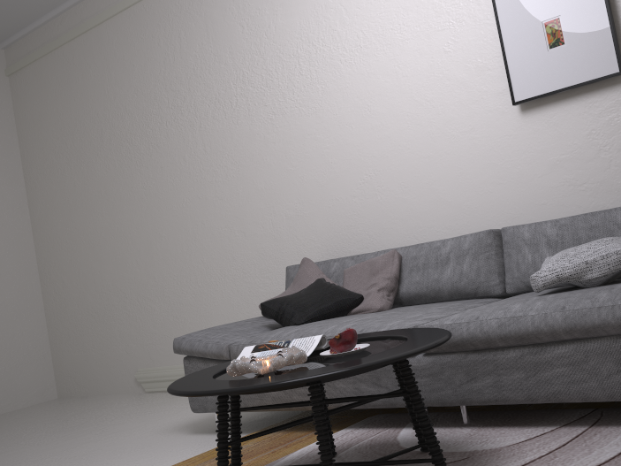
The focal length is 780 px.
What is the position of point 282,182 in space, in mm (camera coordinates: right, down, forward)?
(-182, -328, 5099)

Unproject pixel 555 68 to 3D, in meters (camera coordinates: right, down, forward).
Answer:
(1.20, -0.80, 3.73)

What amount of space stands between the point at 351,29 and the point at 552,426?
271cm

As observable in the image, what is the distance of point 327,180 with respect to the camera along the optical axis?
191 inches

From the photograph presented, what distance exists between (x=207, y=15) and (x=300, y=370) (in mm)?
3674

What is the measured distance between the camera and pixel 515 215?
4.02 metres

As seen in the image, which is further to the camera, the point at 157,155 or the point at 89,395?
the point at 89,395

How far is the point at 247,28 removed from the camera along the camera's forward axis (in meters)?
5.18

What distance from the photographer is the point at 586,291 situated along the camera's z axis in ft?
9.32

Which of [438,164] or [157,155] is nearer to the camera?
[438,164]

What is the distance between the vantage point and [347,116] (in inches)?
185

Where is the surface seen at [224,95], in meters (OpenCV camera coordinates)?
(-0.59, -0.94, 5.38)

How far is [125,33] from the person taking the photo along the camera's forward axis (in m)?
6.05

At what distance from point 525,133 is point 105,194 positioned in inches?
145

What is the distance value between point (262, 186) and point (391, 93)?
1.19 metres

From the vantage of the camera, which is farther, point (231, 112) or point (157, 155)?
point (157, 155)

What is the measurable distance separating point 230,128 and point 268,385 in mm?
3421

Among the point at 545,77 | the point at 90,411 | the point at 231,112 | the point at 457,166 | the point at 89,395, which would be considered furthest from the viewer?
the point at 89,395

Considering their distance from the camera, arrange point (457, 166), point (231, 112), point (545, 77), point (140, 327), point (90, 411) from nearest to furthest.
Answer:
point (545, 77) < point (457, 166) < point (231, 112) < point (90, 411) < point (140, 327)

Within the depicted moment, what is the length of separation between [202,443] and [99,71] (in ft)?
11.7

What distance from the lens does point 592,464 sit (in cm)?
229

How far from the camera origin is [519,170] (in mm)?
3980

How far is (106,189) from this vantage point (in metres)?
6.38
